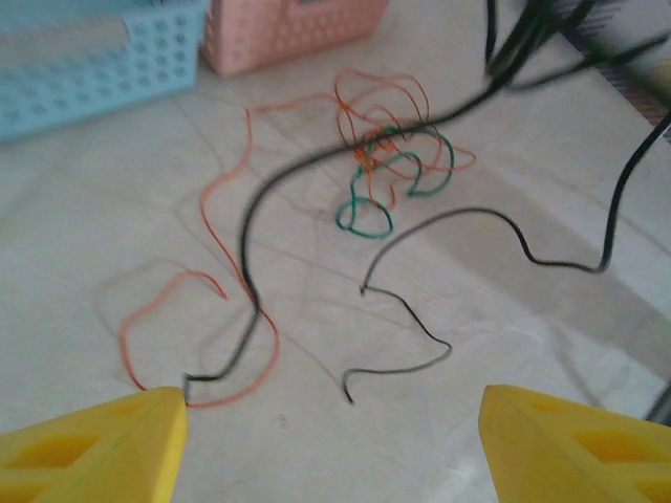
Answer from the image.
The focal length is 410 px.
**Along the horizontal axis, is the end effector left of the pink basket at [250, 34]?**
no

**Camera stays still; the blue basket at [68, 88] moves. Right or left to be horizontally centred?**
right

